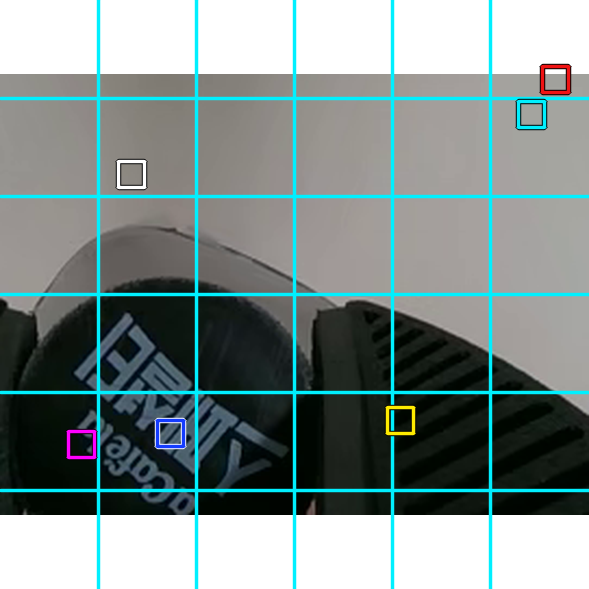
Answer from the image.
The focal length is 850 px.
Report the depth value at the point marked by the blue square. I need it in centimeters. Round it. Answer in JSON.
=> {"value_cm": 10}
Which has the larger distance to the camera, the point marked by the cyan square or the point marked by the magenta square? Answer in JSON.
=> {"value": "point marked by the cyan square"}
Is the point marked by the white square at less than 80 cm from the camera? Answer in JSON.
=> {"value": true}
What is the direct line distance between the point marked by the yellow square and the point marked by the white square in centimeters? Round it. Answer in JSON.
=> {"value_cm": 28}
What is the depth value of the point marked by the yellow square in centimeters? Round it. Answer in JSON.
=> {"value_cm": 10}
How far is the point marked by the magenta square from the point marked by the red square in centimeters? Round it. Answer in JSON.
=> {"value_cm": 33}
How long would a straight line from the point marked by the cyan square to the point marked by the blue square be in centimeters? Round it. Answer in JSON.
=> {"value_cm": 31}
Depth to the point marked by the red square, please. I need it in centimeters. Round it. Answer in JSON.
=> {"value_cm": 38}
